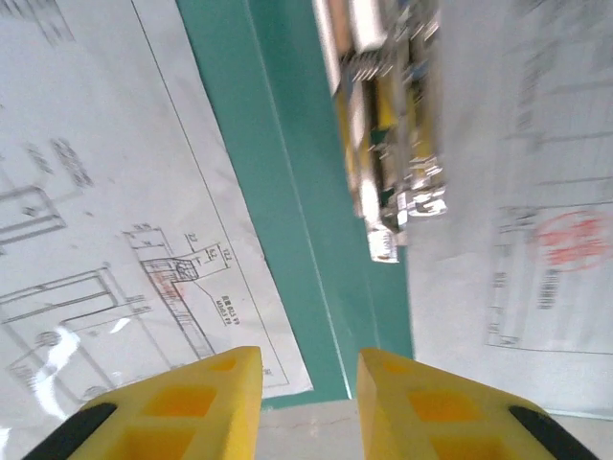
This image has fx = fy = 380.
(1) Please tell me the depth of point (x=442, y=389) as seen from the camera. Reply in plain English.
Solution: The depth is 2.8 inches.
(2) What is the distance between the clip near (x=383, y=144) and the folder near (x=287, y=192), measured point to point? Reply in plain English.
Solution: Around 1.5 inches, point to point.
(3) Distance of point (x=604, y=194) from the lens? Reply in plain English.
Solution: Looks like 4.4 inches.
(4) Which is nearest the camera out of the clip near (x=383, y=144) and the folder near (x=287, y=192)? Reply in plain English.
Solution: That would be the clip.
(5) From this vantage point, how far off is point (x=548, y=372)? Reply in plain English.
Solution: It's about 6.4 inches away.
